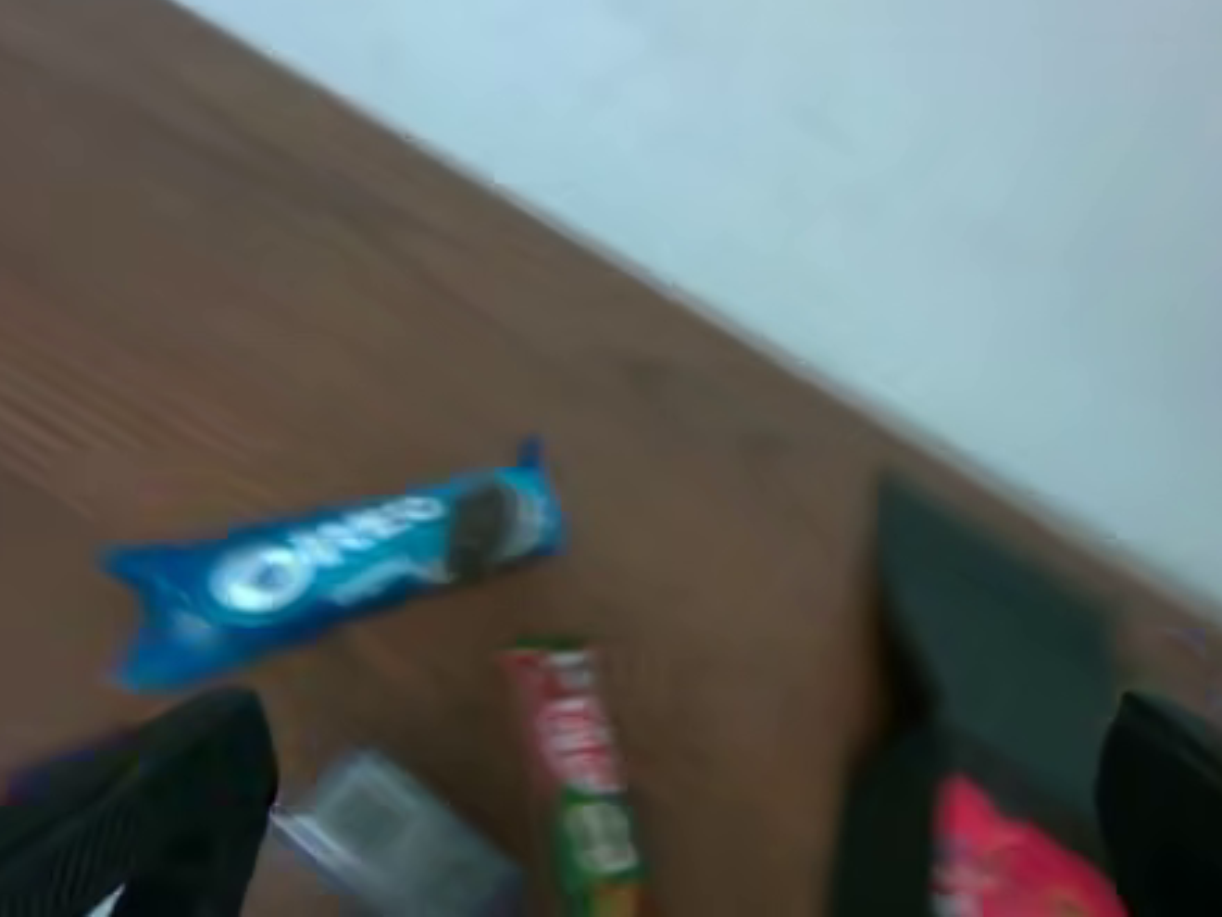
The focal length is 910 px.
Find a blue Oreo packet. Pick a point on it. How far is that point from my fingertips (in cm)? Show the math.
Where the fingertips would meet: at (672, 738), depth ≈ 9.5 cm
Blue Oreo packet: at (243, 593), depth ≈ 32.3 cm
Ahead = object depth − fingertip depth = 32.3 − 9.5 = 22.8 cm
Right of the fingertips ≈ -15.7 cm
Down from the fingertips ≈ 2.9 cm
Total distance = √(ahead² + right² + down²) = √(22.8² + (-15.7)² + 2.9²) = 27.8 cm
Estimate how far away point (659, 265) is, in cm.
65.5
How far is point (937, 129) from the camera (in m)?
0.565
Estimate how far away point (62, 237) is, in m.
0.428
